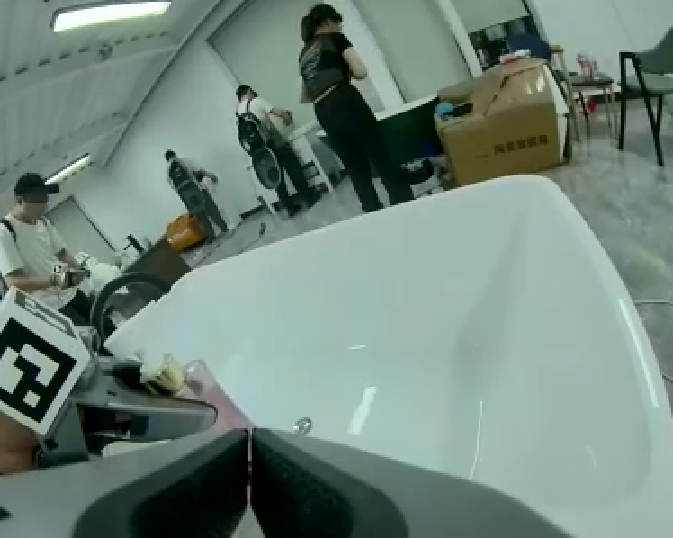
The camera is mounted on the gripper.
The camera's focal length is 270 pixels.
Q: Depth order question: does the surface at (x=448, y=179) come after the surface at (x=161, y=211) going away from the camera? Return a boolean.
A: false
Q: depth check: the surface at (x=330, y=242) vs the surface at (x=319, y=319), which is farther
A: the surface at (x=319, y=319)
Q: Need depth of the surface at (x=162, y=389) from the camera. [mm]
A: 180 mm
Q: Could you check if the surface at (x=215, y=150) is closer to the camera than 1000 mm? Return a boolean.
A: false
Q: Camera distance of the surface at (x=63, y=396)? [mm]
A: 98 mm
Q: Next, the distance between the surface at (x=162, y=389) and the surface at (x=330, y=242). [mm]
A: 735 mm
